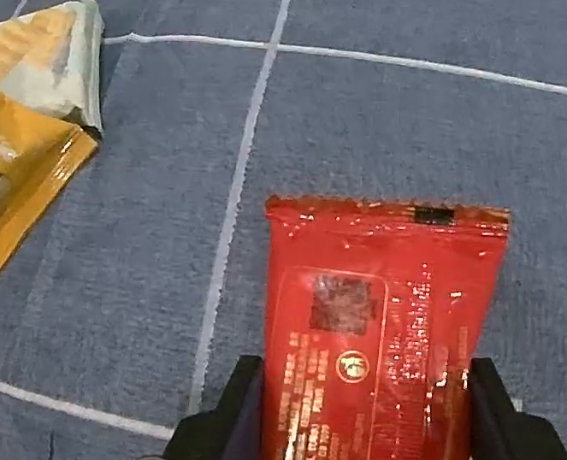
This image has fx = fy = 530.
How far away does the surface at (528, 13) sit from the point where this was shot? It's about 17.2 centimeters away.
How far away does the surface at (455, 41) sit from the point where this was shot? It's about 16.8 centimeters away.
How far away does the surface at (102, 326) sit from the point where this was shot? It's about 13.7 centimeters away.
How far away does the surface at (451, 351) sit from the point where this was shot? It's about 10.6 centimeters away.
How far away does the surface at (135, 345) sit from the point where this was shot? It's about 13.4 centimeters away.
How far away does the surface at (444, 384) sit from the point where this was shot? It's about 10.2 centimeters away.
